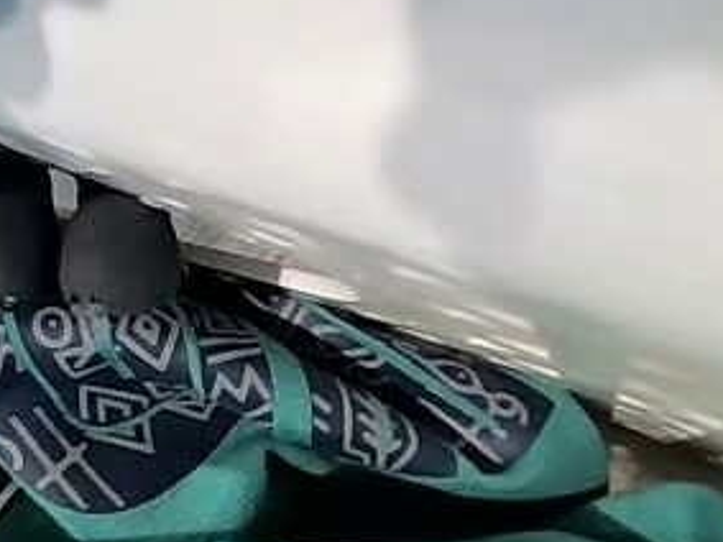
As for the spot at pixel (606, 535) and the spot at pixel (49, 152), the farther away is the spot at pixel (606, 535).
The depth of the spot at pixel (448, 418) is 0.113 metres.
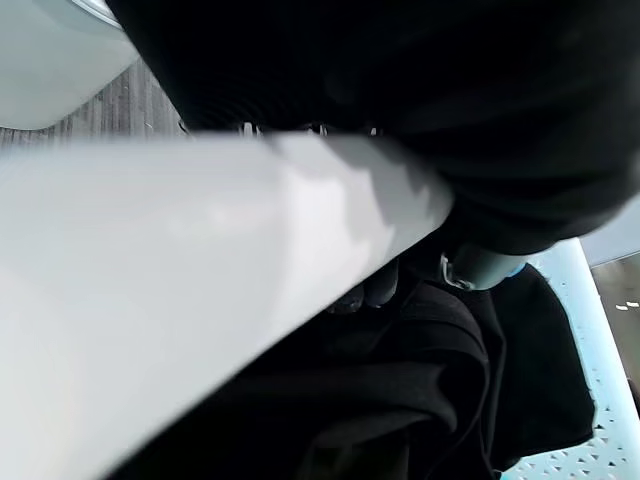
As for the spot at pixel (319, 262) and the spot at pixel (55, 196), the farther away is the spot at pixel (319, 262).
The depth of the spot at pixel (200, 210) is 0.056 metres.
